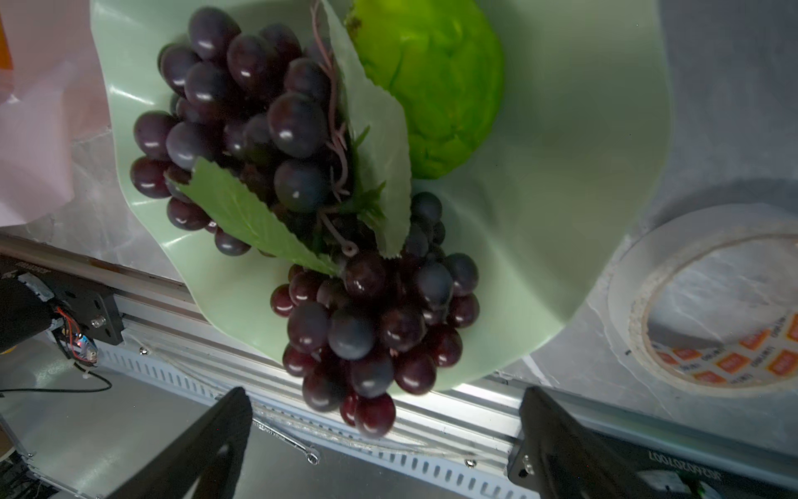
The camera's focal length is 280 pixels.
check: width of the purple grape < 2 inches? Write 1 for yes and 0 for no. 1
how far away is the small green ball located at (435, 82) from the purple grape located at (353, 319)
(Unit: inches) I'd say 3.2 inches.
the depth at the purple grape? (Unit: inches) Roughly 4.0 inches from the viewpoint.
